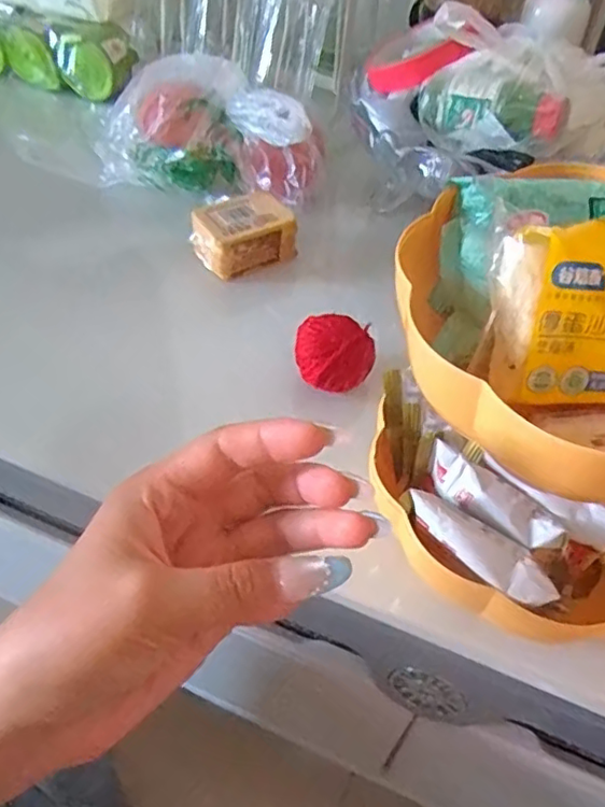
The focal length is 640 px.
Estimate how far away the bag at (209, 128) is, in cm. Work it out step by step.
Endpoints: (105, 121), (322, 152)
Physical size: about 18.7 cm
Size in the image = sqrt((322 - 105)^2 + (152 - 121)^2) = 219 px
Depth = focal length * physical size / size in the image = 640 * 18.7 / 219 = 54.6 cm
